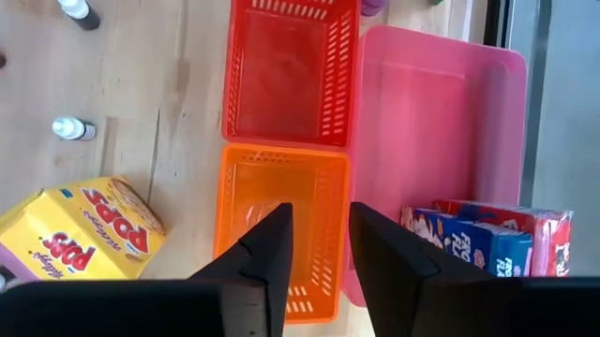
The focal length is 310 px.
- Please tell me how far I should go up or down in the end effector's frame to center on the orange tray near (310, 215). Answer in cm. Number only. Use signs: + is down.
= 10.6
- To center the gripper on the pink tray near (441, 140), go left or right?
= right
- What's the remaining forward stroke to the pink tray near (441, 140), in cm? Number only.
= 25.6
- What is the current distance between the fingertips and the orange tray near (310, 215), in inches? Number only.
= 8.6
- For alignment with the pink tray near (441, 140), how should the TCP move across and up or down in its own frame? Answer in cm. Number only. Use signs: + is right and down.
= 15.8, 4.1
